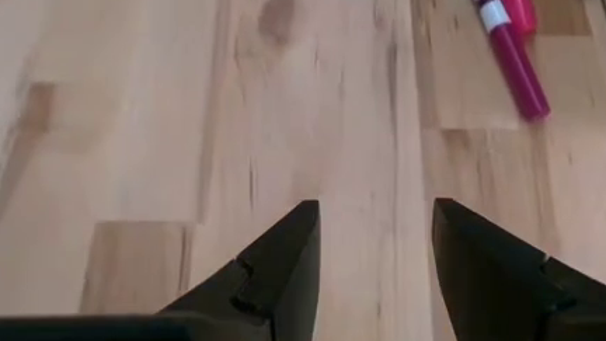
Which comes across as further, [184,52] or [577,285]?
[184,52]

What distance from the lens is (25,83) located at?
214 mm

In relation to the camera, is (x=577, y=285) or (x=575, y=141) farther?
(x=575, y=141)

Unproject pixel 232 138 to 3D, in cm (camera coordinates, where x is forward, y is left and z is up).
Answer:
(19.8, 3.0, 1.4)

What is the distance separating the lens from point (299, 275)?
7.8 centimetres

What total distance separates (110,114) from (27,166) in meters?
0.039

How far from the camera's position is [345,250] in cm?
17.8

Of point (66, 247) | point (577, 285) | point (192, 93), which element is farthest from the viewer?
point (192, 93)

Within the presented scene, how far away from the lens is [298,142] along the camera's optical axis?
0.195 m

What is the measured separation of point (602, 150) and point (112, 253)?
8.14 inches

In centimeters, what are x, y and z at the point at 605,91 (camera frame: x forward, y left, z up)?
(19.3, -13.8, 3.6)

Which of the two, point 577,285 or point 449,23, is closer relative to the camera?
point 577,285

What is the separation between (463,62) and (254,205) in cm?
11.5

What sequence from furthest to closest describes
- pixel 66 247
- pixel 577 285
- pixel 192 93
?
pixel 192 93 → pixel 66 247 → pixel 577 285

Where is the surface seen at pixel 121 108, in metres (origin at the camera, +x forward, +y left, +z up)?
(0.206, 0.080, 0.028)

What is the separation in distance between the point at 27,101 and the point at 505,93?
21.6cm

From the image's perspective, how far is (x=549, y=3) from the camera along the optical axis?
0.695ft

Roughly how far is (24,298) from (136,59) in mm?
109

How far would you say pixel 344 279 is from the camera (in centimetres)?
17.5

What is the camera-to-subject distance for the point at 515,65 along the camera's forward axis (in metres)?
0.192

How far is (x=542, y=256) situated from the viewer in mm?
73

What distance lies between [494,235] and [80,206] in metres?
0.167

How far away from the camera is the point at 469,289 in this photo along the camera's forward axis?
0.266 feet
